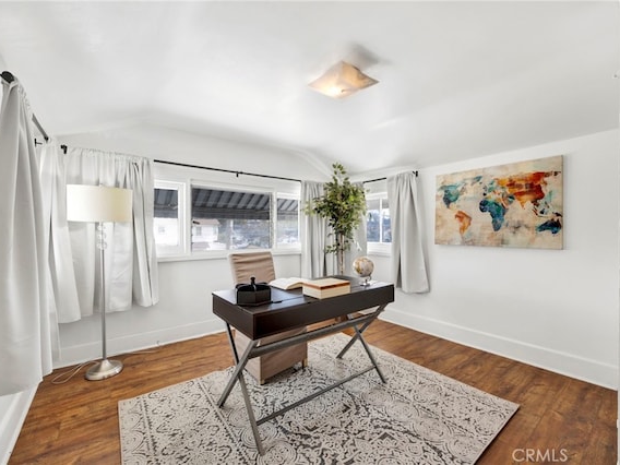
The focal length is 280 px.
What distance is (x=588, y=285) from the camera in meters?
2.56

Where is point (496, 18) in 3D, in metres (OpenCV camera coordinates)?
(1.04, -1.20, 1.60)

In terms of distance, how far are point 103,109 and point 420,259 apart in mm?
3737

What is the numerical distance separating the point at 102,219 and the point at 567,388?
4112 mm

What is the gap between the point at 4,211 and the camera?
125 cm

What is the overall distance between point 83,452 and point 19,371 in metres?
0.69

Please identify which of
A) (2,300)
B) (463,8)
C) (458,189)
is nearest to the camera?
(2,300)

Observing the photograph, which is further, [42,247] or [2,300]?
[42,247]

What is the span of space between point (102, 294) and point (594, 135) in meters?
4.57

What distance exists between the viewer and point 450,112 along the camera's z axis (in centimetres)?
278

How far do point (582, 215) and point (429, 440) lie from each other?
2359 mm

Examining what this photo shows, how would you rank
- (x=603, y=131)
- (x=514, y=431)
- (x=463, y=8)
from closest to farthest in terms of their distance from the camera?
(x=463, y=8) < (x=514, y=431) < (x=603, y=131)

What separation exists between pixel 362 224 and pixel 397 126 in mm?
1689

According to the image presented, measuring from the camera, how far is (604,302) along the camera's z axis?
2483mm

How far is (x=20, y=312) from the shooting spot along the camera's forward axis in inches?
51.8

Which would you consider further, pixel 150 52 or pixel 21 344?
pixel 150 52

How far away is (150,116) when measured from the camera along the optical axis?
2806 millimetres

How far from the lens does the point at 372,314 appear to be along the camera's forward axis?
2.29 meters

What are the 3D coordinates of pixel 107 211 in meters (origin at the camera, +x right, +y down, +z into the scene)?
(-1.72, -0.18, 2.28)

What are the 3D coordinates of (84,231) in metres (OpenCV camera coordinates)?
(-2.17, 0.00, 2.58)

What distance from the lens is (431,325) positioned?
3.60m

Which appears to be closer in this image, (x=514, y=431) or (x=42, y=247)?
(x=42, y=247)

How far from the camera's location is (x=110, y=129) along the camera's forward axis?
9.11 feet
